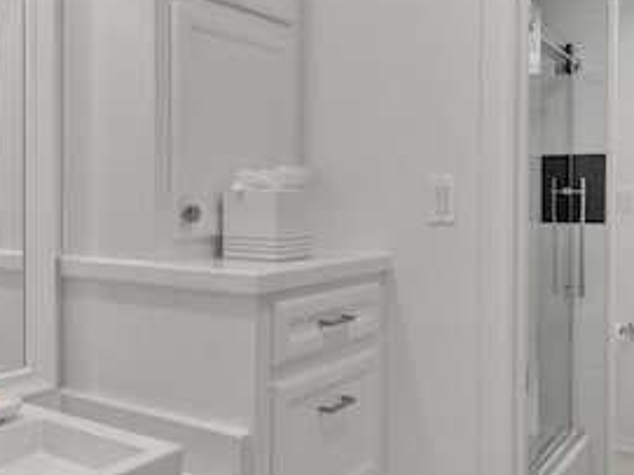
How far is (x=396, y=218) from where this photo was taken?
6.04 ft

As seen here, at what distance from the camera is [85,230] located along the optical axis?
171cm

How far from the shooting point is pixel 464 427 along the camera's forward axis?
5.78ft

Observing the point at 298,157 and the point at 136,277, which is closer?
the point at 136,277

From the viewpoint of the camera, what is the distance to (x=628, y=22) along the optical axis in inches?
155

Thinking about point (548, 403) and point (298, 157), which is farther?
point (548, 403)

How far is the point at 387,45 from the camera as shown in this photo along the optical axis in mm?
1845

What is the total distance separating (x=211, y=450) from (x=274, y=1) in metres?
1.12

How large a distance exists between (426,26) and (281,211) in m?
0.58

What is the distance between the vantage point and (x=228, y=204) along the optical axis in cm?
173

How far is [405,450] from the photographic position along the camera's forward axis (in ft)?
6.04

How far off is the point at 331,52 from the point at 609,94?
1.64 m

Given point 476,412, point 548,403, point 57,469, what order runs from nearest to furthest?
1. point 57,469
2. point 476,412
3. point 548,403

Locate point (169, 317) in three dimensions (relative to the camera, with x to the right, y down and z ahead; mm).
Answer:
(-313, 169, 1542)

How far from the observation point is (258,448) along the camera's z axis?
1.45m

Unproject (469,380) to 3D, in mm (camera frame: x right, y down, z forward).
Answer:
(362, 341, 1754)

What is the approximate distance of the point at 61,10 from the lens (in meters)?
1.72

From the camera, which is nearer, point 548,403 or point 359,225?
point 359,225

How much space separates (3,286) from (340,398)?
0.82 m

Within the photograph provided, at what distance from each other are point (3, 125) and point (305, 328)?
0.83 m

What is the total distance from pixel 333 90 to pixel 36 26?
29.3 inches

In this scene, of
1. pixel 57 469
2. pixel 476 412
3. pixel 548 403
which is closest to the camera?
pixel 57 469

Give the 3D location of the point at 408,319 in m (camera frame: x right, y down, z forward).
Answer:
(0.23, 0.20, 1.83)
